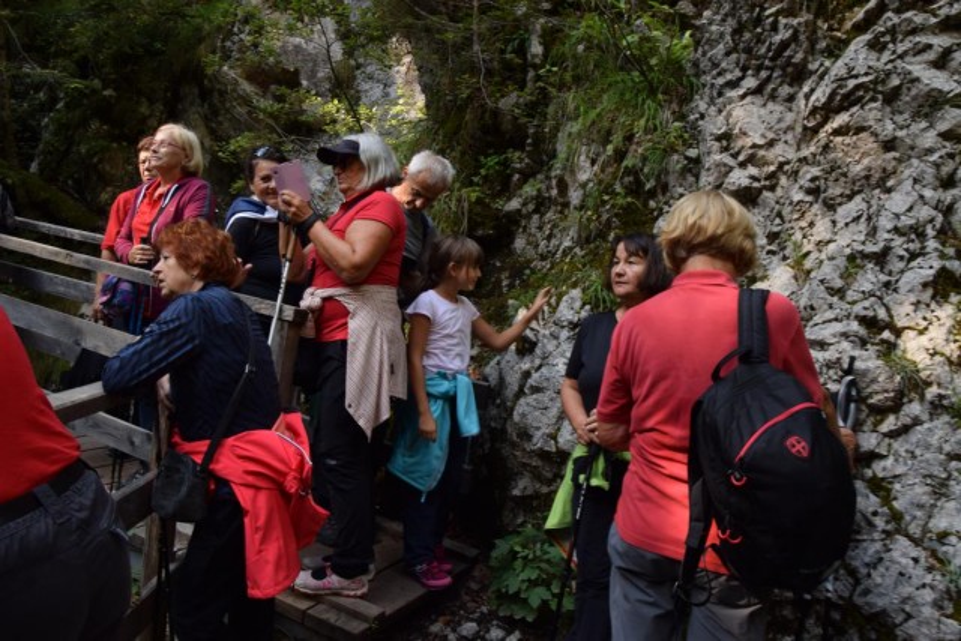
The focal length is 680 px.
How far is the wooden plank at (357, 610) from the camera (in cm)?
386.5
